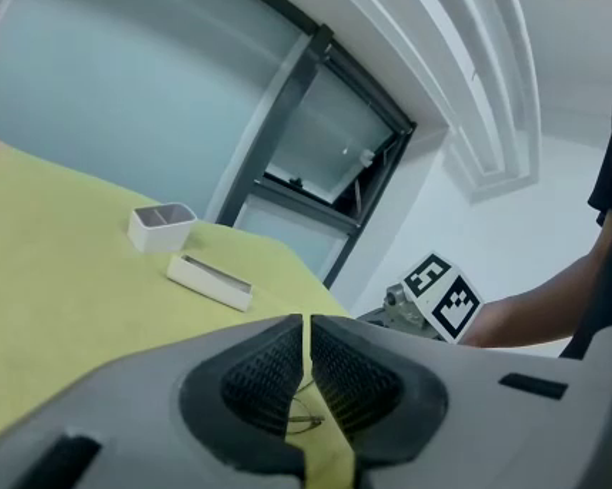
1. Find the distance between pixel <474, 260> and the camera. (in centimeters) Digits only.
167.8
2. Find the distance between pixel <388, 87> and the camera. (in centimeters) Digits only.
103.6
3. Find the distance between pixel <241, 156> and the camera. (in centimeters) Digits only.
98.0
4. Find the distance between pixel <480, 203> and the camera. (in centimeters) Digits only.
169.2
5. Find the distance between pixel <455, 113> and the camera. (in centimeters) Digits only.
109.0
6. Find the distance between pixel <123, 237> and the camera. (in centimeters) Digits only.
37.7
